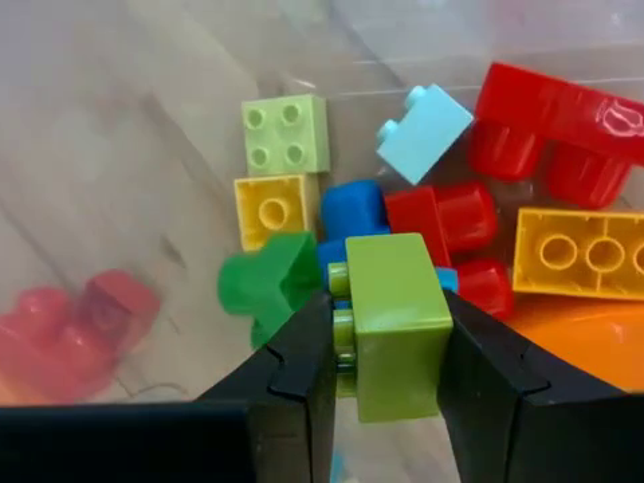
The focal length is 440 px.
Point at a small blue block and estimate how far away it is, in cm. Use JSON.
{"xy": [416, 140], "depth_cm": 16.0}
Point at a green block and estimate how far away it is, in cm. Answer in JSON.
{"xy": [282, 120], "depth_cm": 17.8}
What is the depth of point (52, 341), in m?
0.233
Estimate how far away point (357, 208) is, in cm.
17.3
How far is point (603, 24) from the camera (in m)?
0.169
